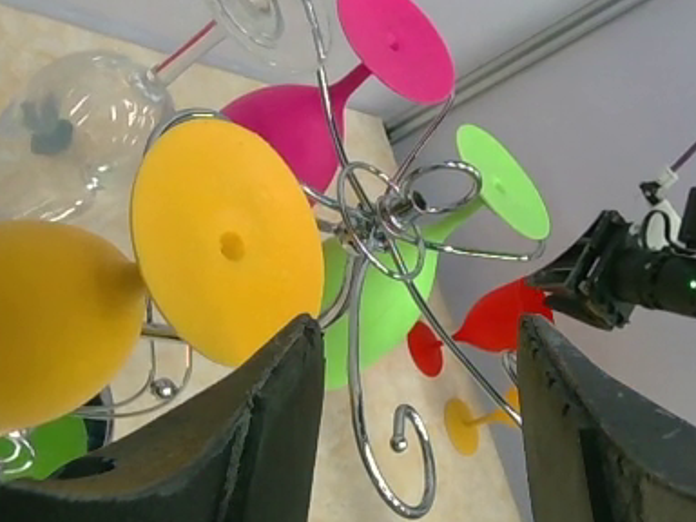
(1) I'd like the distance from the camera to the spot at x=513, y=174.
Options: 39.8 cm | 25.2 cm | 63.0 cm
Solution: 39.8 cm
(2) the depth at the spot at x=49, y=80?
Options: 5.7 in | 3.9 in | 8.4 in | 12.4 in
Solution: 12.4 in
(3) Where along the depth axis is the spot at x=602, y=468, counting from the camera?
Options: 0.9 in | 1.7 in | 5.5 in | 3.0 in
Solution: 3.0 in
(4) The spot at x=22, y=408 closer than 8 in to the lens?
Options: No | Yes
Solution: No
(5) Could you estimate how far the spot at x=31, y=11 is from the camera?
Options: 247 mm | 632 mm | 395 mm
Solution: 632 mm
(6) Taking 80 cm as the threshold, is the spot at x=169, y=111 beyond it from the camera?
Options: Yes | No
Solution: No
